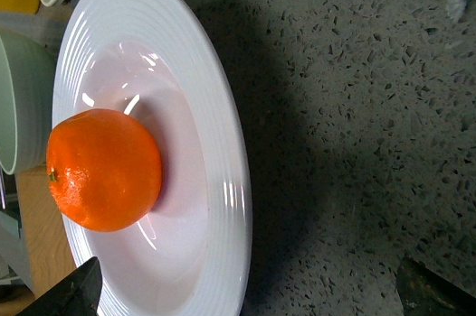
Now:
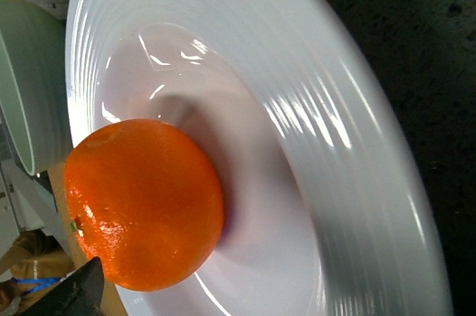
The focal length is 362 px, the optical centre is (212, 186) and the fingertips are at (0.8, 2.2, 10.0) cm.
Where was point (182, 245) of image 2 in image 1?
[128, 188]
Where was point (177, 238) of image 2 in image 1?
[126, 182]
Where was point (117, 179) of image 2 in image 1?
[87, 138]
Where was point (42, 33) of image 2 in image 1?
[37, 60]
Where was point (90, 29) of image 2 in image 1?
[80, 41]
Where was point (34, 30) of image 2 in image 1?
[32, 57]
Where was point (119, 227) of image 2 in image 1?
[86, 171]
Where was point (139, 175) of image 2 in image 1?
[103, 137]
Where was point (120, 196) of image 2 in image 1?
[89, 149]
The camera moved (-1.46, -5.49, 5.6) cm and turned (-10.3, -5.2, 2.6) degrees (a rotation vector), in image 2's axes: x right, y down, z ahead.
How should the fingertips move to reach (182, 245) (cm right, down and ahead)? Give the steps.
In image 1: (128, 188)
Lens distortion: small
With the camera's turn undone = (128, 188) rotated by (10.3, 5.2, -2.6) degrees = (160, 126)
Shift in y = 126 - 245 = -119 px
Pixels from centre = 126 - 186 = -60 px
Depth = (focal length * move down - pixels from centre * move ahead) / shift = (362 * (-5.49) - (-60) * 5.6) / (-119) = (-1987.38 - (-336)) / (-119) = -1651.38 / (-119) = 13.9 cm
Right of the camera = (x - centre x) * depth / focal length = (182 - 212) * 13.9 / 362 = -1.2 cm
Down from the camera = (y - centre y) * depth / focal length = (245 - 186) * 13.9 / 362 = 2.3 cm
Offset = (right, down, depth) - fingertips = (-1.2, 2.3, 13.9) - (0.8, 2.2, 10.0) = (-2.0, 0.1, 3.9) cm
Between the fingers? no
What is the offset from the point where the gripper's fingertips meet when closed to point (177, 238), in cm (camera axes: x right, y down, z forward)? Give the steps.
In image 1: (126, 182)
Lens distortion: small
With the camera's turn undone = (126, 182) rotated by (10.3, 5.2, -2.6) degrees = (157, 120)
Shift in y = 120 - 238 = -118 px
Pixels from centre = 120 - 186 = -66 px
Depth = (focal length * move down - pixels from centre * move ahead) / shift = (362 * (-5.49) - (-66) * 5.6) / (-118) = (-1987.38 - (-369.6)) / (-118) = -1617.78 / (-118) = 13.7 cm
Right of the camera = (x - centre x) * depth / focal length = (177 - 212) * 13.7 / 362 = -1.3 cm
Down from the camera = (y - centre y) * depth / focal length = (238 - 186) * 13.7 / 362 = 2.0 cm
Offset = (right, down, depth) - fingertips = (-1.3, 2.0, 13.7) - (0.8, 2.2, 10.0) = (-2.1, -0.2, 3.7) cm
Between the fingers? no
